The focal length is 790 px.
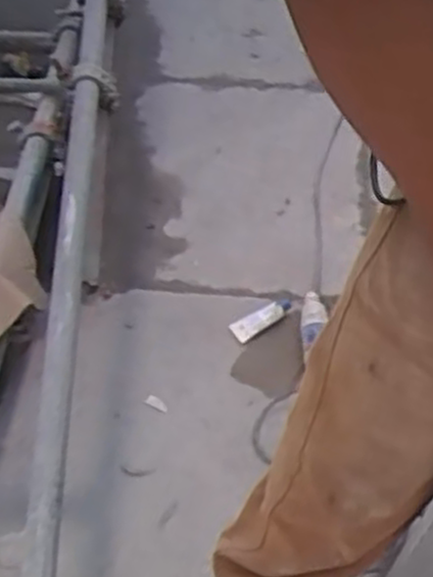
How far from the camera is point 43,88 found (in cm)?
142.0

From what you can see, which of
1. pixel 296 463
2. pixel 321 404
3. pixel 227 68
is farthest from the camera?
pixel 227 68

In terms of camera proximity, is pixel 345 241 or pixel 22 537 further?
pixel 345 241

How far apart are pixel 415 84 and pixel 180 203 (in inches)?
47.10

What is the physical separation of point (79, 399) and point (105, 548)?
9.04 inches

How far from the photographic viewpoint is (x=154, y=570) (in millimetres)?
1077

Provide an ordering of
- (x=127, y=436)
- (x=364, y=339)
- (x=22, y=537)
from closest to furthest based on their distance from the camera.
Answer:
(x=364, y=339) < (x=22, y=537) < (x=127, y=436)

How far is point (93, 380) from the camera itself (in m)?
1.25

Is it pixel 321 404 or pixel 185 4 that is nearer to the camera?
pixel 321 404

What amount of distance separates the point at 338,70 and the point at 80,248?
91.9 cm

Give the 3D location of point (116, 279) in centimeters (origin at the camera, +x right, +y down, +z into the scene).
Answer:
(-16.9, -1.5, 135.7)

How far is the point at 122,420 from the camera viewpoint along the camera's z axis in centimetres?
122.0

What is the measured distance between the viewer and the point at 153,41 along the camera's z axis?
5.607 ft

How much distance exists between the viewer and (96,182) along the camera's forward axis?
126.0 centimetres

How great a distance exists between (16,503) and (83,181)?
49.2cm

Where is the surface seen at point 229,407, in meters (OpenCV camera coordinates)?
(0.020, 0.187, 1.229)

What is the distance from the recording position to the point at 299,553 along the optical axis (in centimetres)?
77.9

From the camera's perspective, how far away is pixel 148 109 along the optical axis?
160.5 centimetres

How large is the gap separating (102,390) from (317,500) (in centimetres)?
60.3

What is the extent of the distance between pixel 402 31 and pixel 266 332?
3.438 ft

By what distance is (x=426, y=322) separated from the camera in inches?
20.44

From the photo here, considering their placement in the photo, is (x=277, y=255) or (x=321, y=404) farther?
(x=277, y=255)

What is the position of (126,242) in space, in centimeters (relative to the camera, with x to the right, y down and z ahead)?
(-15.6, -7.9, 138.7)
